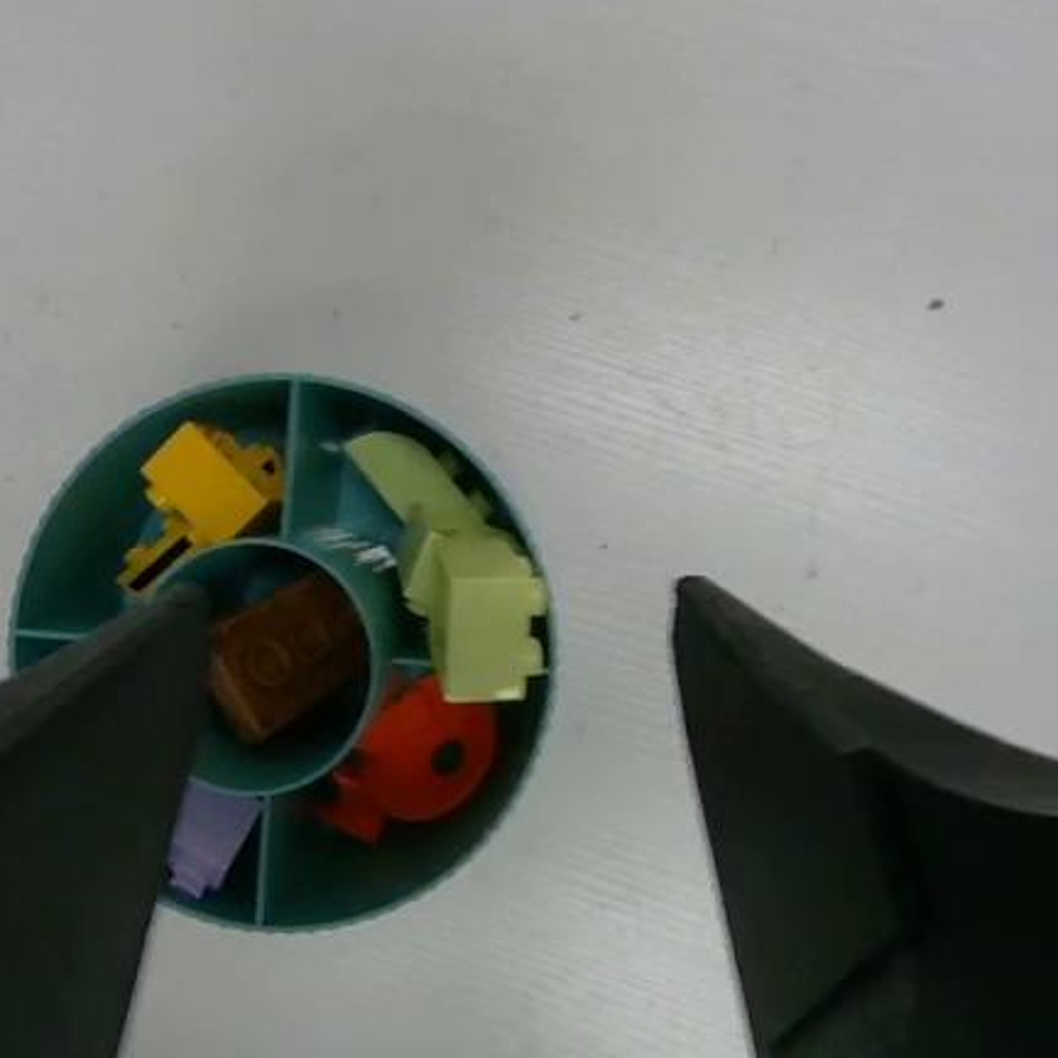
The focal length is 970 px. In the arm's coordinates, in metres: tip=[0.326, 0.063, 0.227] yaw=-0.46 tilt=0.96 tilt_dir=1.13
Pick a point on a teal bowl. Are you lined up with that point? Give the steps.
Teal bowl: pixel (304, 875)
Spot straight below the gripper: (466, 589)
Gap right in the image ~ -0.051 m
Gap up in the image ~ -0.082 m
Image right, in the arm's axes = (cos(yaw), sin(yaw)) = (cos(-0.46), sin(-0.46)) = (0.896, -0.444)
Image up, in the arm's axes = (-sin(yaw), cos(yaw)) = (0.444, 0.896)
Move = gap right * image right + gap up * image up = -0.051 * (0.896, -0.444) + (-0.082) * (0.444, 0.896) = (-0.082, -0.051) m
New position = tip + move = (0.326, 0.063) + (-0.082, -0.051) = (0.244, 0.012) m
Length of the move = sqrt((-0.082)**2 + (-0.051)**2) = 0.097 m
Lined up (within 0.02 m)? 0.097 >= 0.02, so no
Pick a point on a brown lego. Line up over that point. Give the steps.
Brown lego: pixel (287, 652)
Spot straight below the gripper: (466, 589)
Gap right in the image ~ -0.051 m
Gap up in the image ~ -0.018 m
Image right, in the arm's axes = (cos(yaw), sin(yaw)) = (cos(-0.46), sin(-0.46)) = (0.896, -0.444)
Image up, in the arm's axes = (-sin(yaw), cos(yaw)) = (0.444, 0.896)
Move = gap right * image right + gap up * image up = -0.051 * (0.896, -0.444) + (-0.018) * (0.444, 0.896) = (-0.054, 0.007) m
New position = tip + move = (0.326, 0.063) + (-0.054, 0.007) = (0.272, 0.070) m
Length of the move = sqrt((-0.054)**2 + 0.007**2) = 0.054 m
Lined up to begin with (within 0.02 m)? 0.054 >= 0.02, so no
